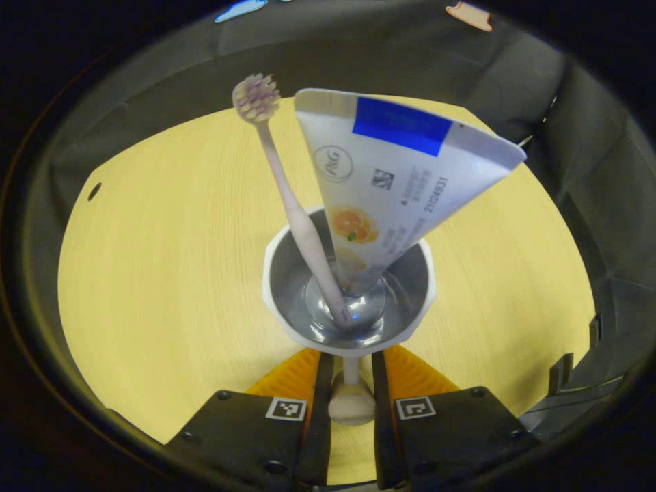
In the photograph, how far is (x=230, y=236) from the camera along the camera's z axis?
0.800 feet

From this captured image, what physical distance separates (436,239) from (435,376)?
0.673ft

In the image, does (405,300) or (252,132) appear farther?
(252,132)

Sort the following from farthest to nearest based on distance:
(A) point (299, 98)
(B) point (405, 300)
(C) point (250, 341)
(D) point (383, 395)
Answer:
1. (C) point (250, 341)
2. (B) point (405, 300)
3. (D) point (383, 395)
4. (A) point (299, 98)

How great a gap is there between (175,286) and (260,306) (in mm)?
118

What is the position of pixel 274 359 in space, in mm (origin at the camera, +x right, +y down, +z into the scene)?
(-58, 129, 191)

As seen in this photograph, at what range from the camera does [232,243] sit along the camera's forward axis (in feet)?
0.787

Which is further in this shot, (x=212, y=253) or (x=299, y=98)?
(x=212, y=253)

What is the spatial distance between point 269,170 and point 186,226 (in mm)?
145

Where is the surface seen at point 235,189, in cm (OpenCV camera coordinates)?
(-12.8, -8.7, 27.2)

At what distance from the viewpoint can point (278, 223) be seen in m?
0.251

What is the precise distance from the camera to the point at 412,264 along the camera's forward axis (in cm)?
11.9

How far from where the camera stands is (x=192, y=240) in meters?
0.241

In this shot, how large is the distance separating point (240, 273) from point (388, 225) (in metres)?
0.204

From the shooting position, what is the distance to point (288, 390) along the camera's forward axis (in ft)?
0.269

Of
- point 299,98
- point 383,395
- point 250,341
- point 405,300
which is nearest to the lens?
point 299,98

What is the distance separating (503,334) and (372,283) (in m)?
0.242

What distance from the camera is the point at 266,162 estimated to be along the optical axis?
293 mm

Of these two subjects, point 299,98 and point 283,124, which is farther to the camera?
point 283,124

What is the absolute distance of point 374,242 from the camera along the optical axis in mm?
72

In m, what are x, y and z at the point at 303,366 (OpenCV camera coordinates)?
(-0.016, 0.078, 0.107)

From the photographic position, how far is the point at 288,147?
1.003 ft
